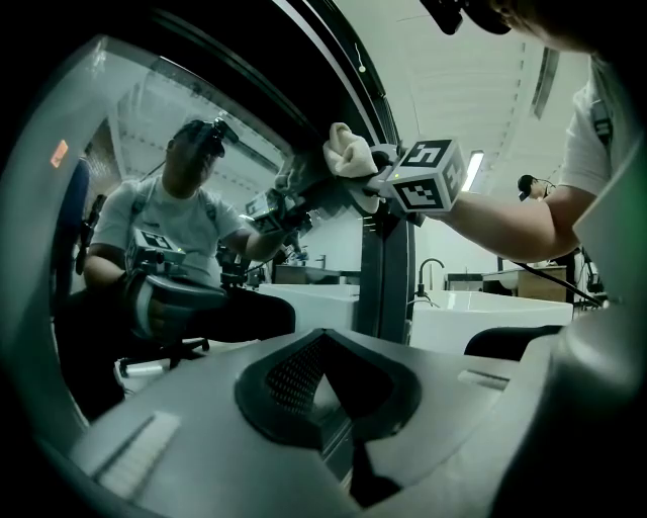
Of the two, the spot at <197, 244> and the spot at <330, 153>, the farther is the spot at <197, 244>.
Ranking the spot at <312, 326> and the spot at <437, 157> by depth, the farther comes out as the spot at <312, 326>.
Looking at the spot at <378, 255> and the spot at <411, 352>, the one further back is the spot at <378, 255>.
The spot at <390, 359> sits sixty-three millimetres from the camera.
